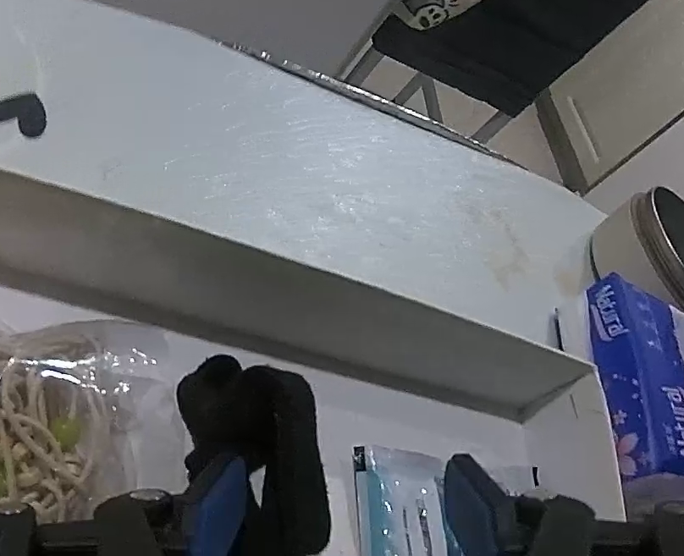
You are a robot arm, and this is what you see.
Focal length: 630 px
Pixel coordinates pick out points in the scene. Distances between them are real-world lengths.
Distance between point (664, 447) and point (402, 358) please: roughly 13.7 centimetres
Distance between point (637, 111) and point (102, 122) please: roughly 189.7 centimetres
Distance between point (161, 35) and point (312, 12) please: roughly 73.5 centimetres
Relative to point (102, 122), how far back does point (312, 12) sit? Looks like 71.1 centimetres.
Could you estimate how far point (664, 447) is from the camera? It's 26.5 centimetres away.
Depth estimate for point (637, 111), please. About 178.7 centimetres.
